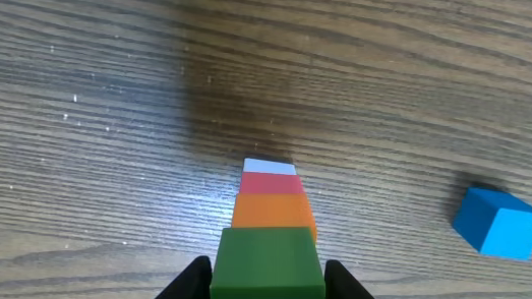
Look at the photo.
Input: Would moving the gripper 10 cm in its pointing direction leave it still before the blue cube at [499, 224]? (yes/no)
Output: No.
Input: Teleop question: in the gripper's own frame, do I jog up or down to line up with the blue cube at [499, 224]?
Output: down
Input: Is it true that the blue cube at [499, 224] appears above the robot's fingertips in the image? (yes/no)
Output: Yes.
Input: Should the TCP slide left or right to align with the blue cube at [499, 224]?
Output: right
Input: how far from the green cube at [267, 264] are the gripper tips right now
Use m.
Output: 0.019
